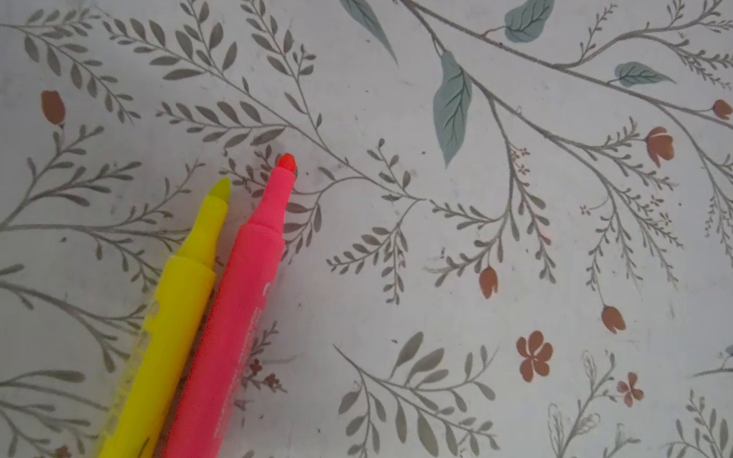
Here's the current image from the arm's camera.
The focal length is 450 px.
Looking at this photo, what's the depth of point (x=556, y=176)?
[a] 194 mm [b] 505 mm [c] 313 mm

a

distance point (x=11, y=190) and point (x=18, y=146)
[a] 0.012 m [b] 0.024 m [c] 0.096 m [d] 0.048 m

a

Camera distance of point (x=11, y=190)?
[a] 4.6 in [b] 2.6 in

a

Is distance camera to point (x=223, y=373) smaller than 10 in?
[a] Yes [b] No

a

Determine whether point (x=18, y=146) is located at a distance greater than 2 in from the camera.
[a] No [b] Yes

b

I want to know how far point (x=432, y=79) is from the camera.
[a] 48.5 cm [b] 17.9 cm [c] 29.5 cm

b

